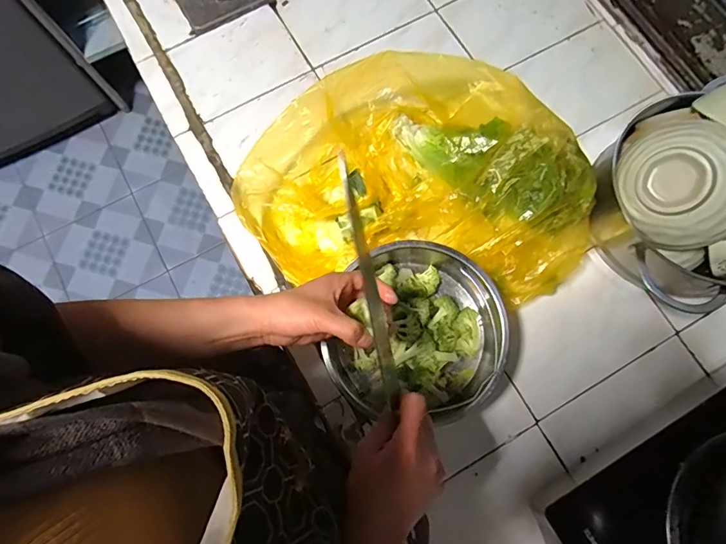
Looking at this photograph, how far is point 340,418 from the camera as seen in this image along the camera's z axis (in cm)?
55.1

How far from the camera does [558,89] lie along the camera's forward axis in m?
0.660

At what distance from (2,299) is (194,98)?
17.66 inches

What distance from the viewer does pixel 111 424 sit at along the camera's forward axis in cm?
21.8

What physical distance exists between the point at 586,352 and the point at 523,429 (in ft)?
0.425

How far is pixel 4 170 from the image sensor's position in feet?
4.476

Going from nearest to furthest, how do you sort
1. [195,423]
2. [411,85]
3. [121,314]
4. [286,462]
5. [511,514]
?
[195,423] → [286,462] → [121,314] → [511,514] → [411,85]

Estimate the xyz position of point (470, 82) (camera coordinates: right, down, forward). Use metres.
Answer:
(0.149, -0.262, 0.607)

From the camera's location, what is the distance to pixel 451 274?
23.18 inches

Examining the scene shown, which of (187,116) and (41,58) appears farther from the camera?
(41,58)

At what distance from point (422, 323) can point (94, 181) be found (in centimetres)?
129.2

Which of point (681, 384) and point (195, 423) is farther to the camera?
point (681, 384)

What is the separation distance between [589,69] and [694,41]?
130 mm

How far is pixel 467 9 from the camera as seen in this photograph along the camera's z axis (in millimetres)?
705

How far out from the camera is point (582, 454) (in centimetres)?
52.7

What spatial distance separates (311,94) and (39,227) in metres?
1.252

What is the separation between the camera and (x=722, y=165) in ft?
1.482

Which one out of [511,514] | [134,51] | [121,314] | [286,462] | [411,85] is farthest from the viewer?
[134,51]

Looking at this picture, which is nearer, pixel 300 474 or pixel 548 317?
pixel 300 474

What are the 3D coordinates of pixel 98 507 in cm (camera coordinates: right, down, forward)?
(-12.4, 11.1, 20.6)

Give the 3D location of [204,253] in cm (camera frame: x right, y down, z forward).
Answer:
(-48.5, -5.6, 134.6)

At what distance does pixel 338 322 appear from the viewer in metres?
0.388

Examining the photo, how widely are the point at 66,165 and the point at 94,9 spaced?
1.603 feet
